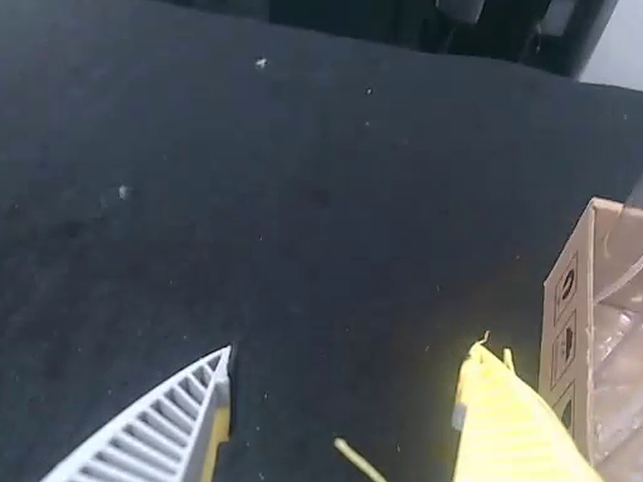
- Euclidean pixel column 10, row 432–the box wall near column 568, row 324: 8.0 inches
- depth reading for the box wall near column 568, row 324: 8.5 inches
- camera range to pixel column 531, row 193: 12.1 inches
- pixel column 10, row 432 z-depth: 7.6 inches
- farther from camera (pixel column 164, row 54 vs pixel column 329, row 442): Pixel column 164, row 54
